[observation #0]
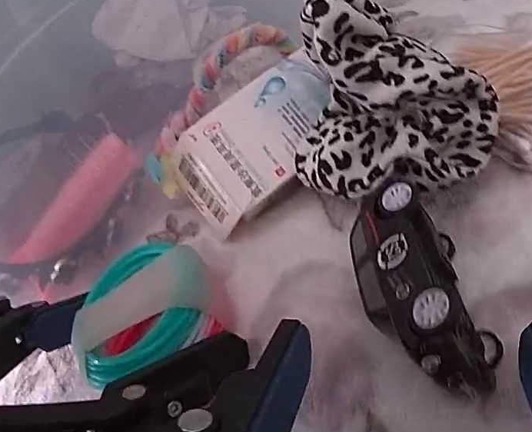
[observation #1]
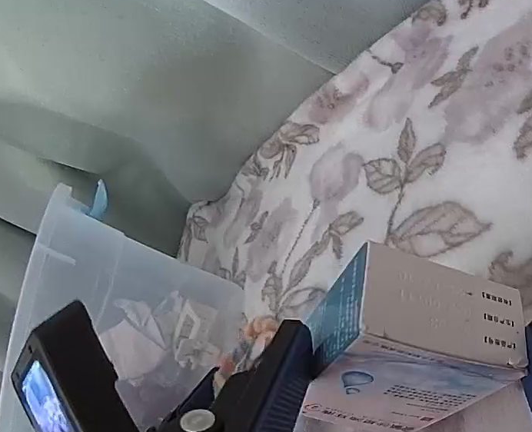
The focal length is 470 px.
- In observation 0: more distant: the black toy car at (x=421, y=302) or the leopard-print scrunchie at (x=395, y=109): The leopard-print scrunchie
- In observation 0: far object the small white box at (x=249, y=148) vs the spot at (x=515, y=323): The small white box at (x=249, y=148)
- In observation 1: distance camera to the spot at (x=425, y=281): 104 millimeters
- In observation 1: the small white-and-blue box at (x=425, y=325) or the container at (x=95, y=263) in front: The small white-and-blue box
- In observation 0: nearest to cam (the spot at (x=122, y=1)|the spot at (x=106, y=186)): The spot at (x=122, y=1)
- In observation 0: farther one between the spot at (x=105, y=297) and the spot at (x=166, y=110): The spot at (x=166, y=110)
